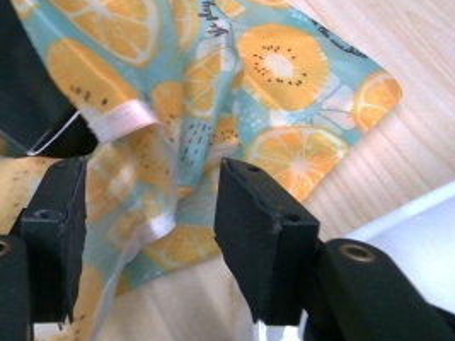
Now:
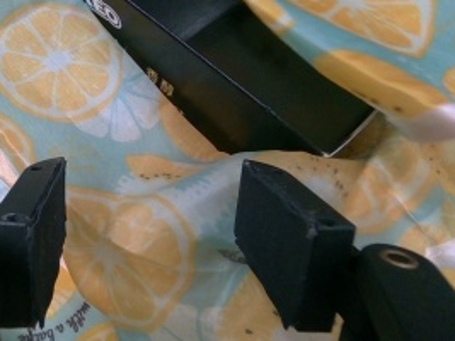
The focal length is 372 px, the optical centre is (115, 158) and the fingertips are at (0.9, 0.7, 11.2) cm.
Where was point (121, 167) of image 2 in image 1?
out of view
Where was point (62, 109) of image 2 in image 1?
out of view
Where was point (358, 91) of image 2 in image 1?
[75, 85]
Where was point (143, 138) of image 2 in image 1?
out of view
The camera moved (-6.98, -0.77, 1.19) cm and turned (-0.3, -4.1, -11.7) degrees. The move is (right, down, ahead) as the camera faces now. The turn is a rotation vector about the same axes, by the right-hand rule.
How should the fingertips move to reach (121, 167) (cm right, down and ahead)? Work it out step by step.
Match in image 1: out of view, so can't triangulate
Estimated depth ≈ 12.1 cm
Right of the camera = (x − centre x) × depth / focal length = (121 − 115) × 12.1 / 372 = 0.2 cm
Down from the camera = (y − centre y) × depth / focal length = (167 − 158) × 12.1 / 372 = 0.3 cm
Offset = (right, down, depth) − fingertips = (0.2, 0.3, 12.1) − (0.9, 0.7, 11.2) = (-0.7, -0.4, 0.9) cm
Would closing now pinch that exact spot? maybe
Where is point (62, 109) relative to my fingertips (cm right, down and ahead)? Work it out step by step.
Match in image 1: out of view, so can't triangulate
Estimated depth ≈ 12.7 cm
Right of the camera = (x − centre x) × depth / focal length = (62 − 115) × 12.7 / 372 = -1.8 cm
Down from the camera = (y − centre y) × depth / focal length = (109 − 158) × 12.7 / 372 = -1.7 cm
Offset = (right, down, depth) − fingertips = (-1.8, -1.7, 12.7) − (0.9, 0.7, 11.2) = (-2.7, -2.4, 1.5) cm
Would closing now pinch that exact spot? no
